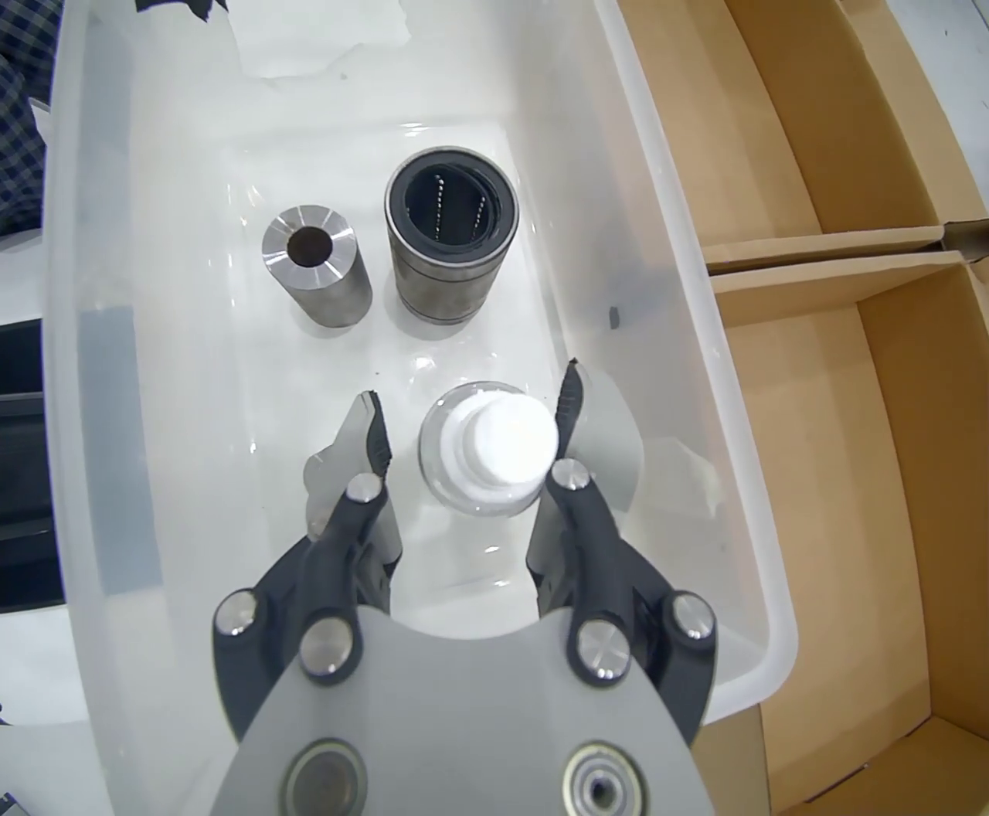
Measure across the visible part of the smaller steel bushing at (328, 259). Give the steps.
Physical size ≈ 3.5 cm
Edge pixels: (289, 292), (355, 237)
Apparent size = √((355 − 289)² + (292 − 237)²) = 86 px
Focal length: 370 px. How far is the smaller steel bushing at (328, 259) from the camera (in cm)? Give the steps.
Distance from the camera = focal length × physical size / apparent size = 370 × 3.5 / 86 = 15.1 cm
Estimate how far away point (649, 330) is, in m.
0.140
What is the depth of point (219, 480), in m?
0.181
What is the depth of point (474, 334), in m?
0.208
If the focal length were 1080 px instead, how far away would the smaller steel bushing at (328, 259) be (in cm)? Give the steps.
Distance from the camera = focal length × physical size / apparent size = 1080 × 3.5 / 86 = 44.0 cm
